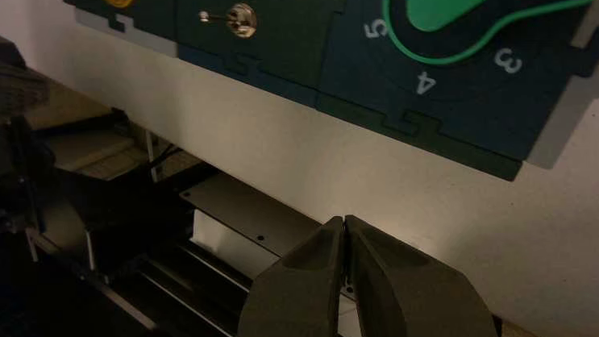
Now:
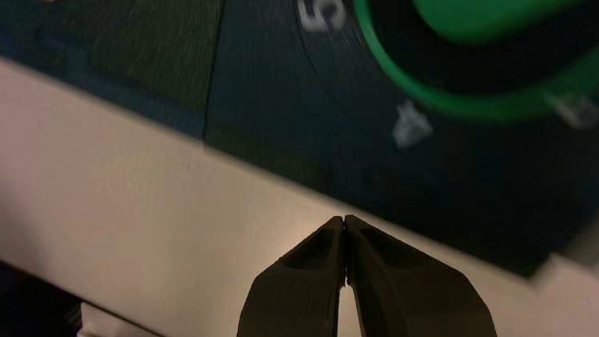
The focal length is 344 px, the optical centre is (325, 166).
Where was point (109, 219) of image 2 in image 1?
hidden
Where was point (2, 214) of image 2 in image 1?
[158, 81]
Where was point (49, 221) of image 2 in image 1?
[191, 81]
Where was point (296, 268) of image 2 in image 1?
on the gripper
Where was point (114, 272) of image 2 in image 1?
[237, 127]
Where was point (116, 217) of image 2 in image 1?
hidden
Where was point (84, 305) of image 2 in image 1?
[196, 212]
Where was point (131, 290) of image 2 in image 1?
[248, 146]
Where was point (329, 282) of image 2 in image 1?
on the gripper
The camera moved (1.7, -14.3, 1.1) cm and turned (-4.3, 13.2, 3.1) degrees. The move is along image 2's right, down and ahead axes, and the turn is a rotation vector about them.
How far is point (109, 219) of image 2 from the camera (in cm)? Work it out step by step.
Match in image 1: hidden, so can't triangulate
Depth ≈ 25.8 cm
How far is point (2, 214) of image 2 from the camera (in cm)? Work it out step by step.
Match in image 1: (158, 81)
Lens distortion: small
Without the rotation = (158, 81) rotated by (4.3, -13.2, -3.1) degrees = (33, 50)
Disparity in y = 50 - 214 = -164 px
Pixels from centre = 50 - 166 = -116 px
Depth = (focal length · move down - pixels from centre · move ahead) / disparity = (344 · (-14.3) - (-116) · 1.1) / (-164) = (-4919.2 - (-127.6)) / (-164) = -4791.6 / (-164) = 29.2 cm
